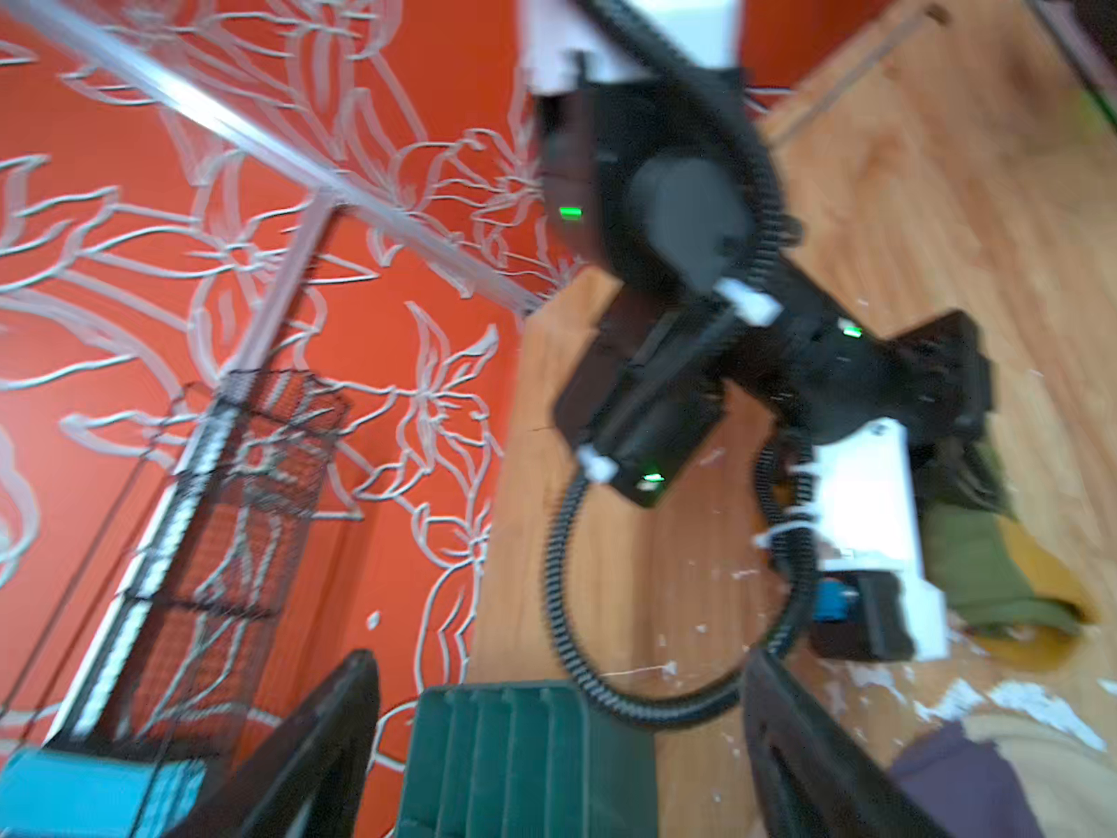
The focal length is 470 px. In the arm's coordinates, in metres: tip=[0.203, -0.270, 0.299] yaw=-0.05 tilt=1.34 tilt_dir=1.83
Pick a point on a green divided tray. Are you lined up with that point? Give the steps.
Green divided tray: pixel (523, 763)
Where the gripper would land if lowered straight down: (1016, 763)
Gap right in the picture: about -0.333 m
Gap up in the picture: about 0.028 m
Picture right, in the arm's axes = (cos(yaw), sin(yaw)) = (cos(-0.05), sin(-0.05)) = (0.999, -0.050)
Picture up, in the arm's axes = (-sin(yaw), cos(yaw)) = (0.050, 0.999)
Move = gap right * picture right + gap up * picture up = -0.333 * (0.999, -0.050) + 0.028 * (0.050, 0.999) = (-0.331, 0.045) m
Target = tip + move = (0.203, -0.270) + (-0.331, 0.045) = (-0.128, -0.225) m
Length of the move = sqrt((-0.331)^2 + 0.045^2) = 0.334 m
Lined up (within 0.02 m)? 0.334 >= 0.02, so no
